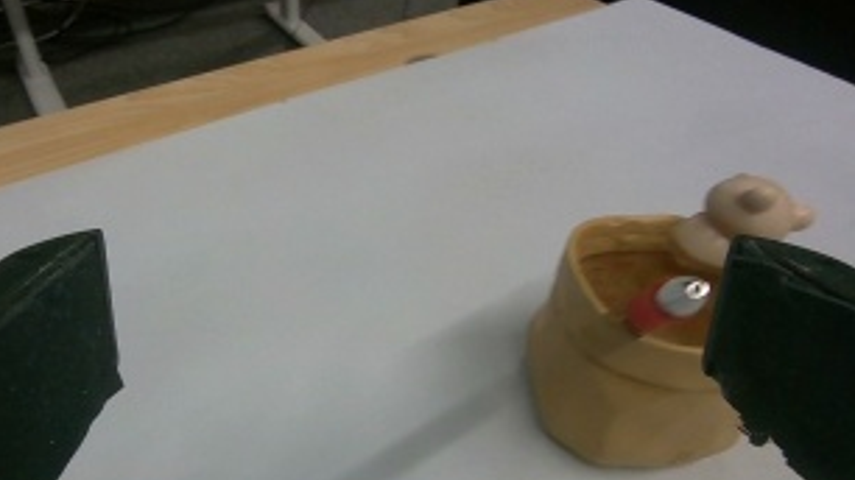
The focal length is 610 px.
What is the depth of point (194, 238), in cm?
31.9
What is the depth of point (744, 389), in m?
0.082
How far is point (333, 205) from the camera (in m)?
0.343
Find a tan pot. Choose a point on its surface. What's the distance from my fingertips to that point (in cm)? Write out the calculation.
Where the fingertips would meet: pixel (403, 272), depth ≈ 11.4 cm
Tan pot: pixel (632, 408), depth ≈ 20.4 cm
Ahead = object depth - fingertip depth = 20.4 - 11.4 = 9.0 cm
Right of the fingertips ≈ 8.5 cm
Down from the fingertips ≈ 5.2 cm
Straight-line distance = √(ahead² + right² + down²) = √(9.0² + 8.5² + 5.2²) = 13.4 cm
